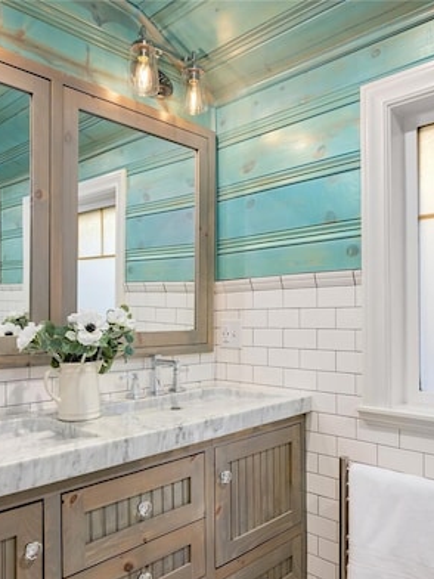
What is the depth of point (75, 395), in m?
1.54
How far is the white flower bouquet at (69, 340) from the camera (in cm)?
154.7
